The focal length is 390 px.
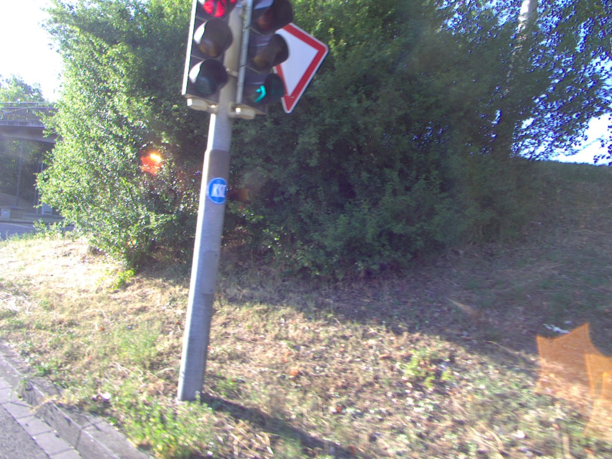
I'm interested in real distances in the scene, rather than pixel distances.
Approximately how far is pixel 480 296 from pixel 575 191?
584 cm

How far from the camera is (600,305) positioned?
14.1 ft

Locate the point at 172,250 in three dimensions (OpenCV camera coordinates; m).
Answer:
(-2.40, 0.37, 6.98)

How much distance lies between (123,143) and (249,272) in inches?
117

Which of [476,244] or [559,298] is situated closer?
[559,298]

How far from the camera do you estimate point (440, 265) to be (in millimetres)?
5770

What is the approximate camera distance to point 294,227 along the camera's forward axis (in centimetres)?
573

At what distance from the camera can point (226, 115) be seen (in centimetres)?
307

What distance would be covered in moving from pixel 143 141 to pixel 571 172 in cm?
990

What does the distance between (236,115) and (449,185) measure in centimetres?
471

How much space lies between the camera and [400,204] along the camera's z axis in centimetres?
521

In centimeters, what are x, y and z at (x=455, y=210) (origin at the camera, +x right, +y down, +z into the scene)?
(212, -26, 561)

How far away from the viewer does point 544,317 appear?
423 cm

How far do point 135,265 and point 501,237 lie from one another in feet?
21.0

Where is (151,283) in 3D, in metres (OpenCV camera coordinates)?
(-2.49, 0.83, 6.24)

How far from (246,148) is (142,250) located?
2.55 m

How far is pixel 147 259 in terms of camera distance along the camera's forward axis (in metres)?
7.28

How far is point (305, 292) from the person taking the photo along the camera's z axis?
17.7 feet

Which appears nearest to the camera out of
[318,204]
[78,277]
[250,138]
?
[250,138]

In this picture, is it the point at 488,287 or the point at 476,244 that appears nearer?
the point at 488,287

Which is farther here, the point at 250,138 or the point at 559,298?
the point at 250,138

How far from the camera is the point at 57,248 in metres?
10.9

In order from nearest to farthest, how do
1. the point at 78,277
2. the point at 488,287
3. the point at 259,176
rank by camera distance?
1. the point at 488,287
2. the point at 259,176
3. the point at 78,277
